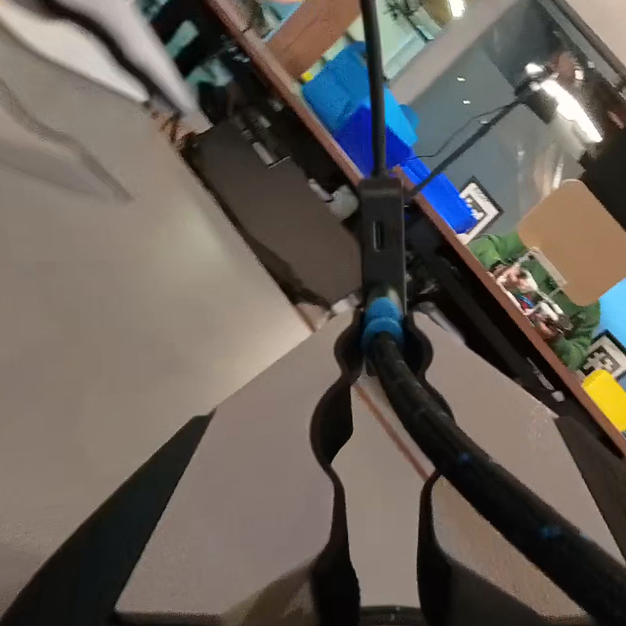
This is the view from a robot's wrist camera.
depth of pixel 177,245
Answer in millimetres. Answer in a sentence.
In this image, the depth of pixel 177,245 is roughly 388 millimetres.

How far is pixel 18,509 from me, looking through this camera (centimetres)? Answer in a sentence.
The camera is separated from pixel 18,509 by 16.6 centimetres.

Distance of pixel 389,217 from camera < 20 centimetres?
yes

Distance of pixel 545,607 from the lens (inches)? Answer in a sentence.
Seen from the camera, pixel 545,607 lies at a depth of 2.3 inches.

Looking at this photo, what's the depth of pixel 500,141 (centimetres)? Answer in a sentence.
The range from the camera to pixel 500,141 is 380.5 centimetres.

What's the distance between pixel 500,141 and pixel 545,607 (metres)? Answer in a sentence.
In the real scene, pixel 500,141 and pixel 545,607 are separated by 4.178 metres, point to point.

